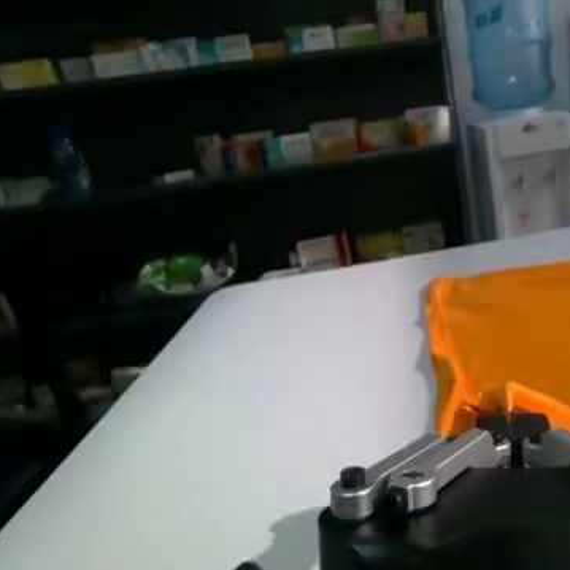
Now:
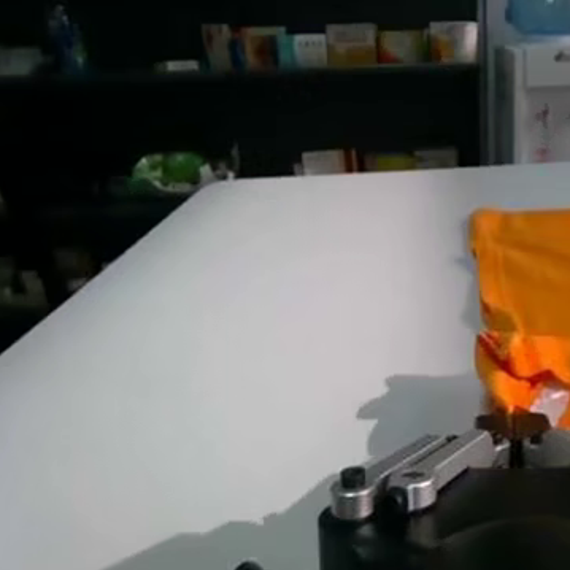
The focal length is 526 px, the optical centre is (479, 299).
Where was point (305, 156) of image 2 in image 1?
[300, 245]
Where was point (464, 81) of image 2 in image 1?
[442, 159]
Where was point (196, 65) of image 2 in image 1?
[191, 175]
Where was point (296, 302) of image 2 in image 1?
[301, 397]
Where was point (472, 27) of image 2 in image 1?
[444, 110]
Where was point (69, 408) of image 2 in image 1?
[112, 518]
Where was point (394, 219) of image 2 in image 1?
[383, 308]
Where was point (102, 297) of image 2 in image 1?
[129, 412]
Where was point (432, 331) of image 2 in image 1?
[422, 410]
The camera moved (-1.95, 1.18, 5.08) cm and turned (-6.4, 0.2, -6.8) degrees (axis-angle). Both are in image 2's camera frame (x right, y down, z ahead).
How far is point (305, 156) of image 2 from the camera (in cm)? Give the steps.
Same point in image 1: (300, 245)
Lens distortion: small
With the camera's turn undone = (300, 245) rotated by (6.4, -0.2, 6.8) degrees = (306, 163)
Shift in y = 163 - 156 = 7 px, too small to triangulate
Estimated depth ≈ 172.4 cm
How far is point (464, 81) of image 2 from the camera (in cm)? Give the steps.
Same point in image 1: (442, 159)
Lens distortion: small
With the camera's turn undone = (442, 159) rotated by (6.4, -0.2, 6.8) degrees = (460, 90)
Shift in y = 90 - 81 = 9 px, too small to triangulate
Estimated depth ≈ 173.4 cm
